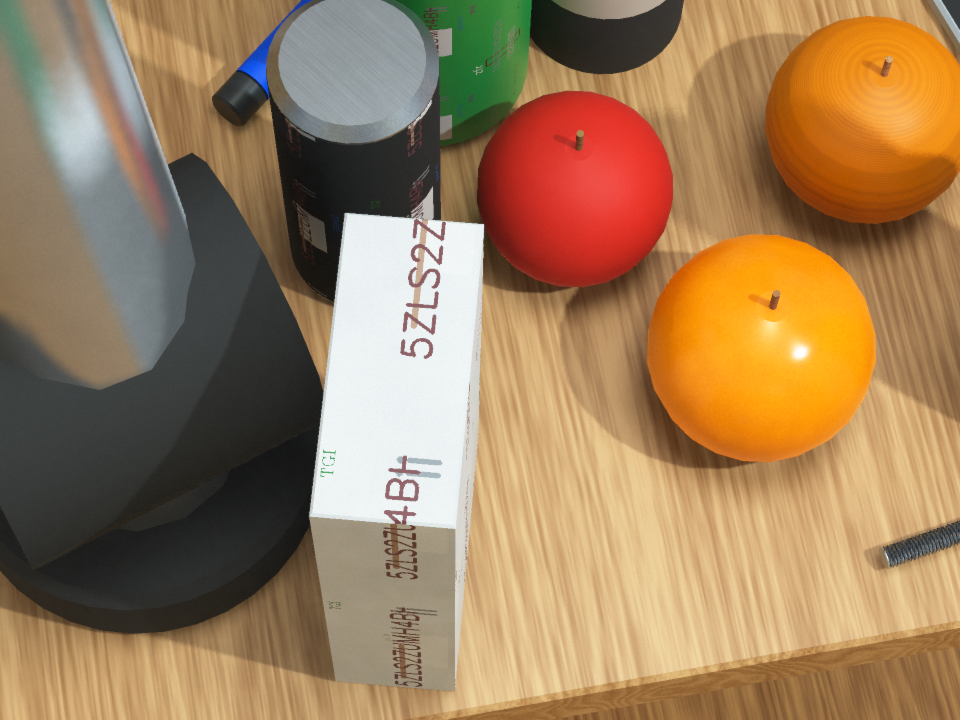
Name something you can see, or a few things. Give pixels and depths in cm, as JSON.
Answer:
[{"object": "can", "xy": [352, 123], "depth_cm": 76.9}]

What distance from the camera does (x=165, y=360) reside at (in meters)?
0.741

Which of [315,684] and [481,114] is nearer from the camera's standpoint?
[315,684]

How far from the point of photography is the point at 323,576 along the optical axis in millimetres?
734

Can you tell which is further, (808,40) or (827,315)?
(808,40)

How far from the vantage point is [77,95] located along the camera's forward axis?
662 mm

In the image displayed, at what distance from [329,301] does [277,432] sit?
0.128 metres

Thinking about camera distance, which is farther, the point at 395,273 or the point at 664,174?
the point at 664,174

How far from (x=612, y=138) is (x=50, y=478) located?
22.9 centimetres

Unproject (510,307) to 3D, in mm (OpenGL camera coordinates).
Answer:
(11, 18, -893)

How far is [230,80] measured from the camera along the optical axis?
0.910 meters

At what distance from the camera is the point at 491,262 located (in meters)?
0.899

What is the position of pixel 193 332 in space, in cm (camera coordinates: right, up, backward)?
(-8.3, 0.8, -74.3)

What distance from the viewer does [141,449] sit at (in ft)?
2.451

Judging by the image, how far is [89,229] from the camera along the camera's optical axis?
0.691 meters

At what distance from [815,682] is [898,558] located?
80.5cm

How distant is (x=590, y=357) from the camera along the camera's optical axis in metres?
0.886

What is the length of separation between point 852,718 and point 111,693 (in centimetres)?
87.8
